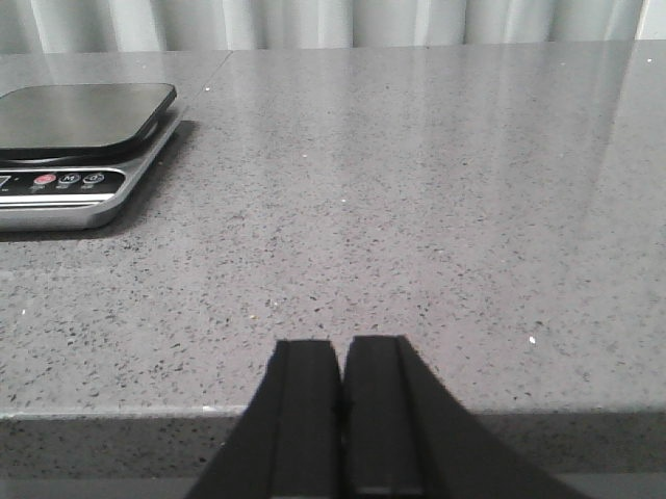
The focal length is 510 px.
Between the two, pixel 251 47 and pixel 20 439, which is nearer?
pixel 20 439

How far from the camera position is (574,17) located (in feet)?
2.395

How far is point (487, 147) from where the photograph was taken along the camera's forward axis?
406 millimetres

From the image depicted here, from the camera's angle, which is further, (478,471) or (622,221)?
(622,221)

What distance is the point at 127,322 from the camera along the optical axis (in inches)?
9.21

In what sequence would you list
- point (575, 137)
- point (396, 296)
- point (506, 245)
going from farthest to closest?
point (575, 137) > point (506, 245) > point (396, 296)

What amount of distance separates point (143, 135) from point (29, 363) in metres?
0.185

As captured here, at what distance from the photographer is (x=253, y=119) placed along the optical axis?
480 mm

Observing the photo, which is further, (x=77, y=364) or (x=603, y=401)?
(x=77, y=364)

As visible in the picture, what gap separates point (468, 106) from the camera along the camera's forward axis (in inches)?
19.55

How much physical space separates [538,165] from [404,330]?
0.689 ft

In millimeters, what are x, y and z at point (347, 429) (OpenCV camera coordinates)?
(3, 30, 80)

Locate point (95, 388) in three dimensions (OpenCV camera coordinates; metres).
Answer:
(-0.091, 0.059, 0.201)

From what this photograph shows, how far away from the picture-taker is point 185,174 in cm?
37.5

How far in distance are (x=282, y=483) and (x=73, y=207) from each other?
271 mm

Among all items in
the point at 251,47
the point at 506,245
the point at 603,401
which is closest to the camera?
the point at 603,401

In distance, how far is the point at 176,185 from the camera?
35.8 centimetres

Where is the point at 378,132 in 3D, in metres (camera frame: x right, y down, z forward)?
(0.042, -0.091, 0.443)

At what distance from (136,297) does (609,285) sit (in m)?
0.229

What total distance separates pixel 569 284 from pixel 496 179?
0.122m

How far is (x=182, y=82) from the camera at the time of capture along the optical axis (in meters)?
0.598

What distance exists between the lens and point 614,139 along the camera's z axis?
41.3 cm

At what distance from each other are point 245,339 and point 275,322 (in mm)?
16
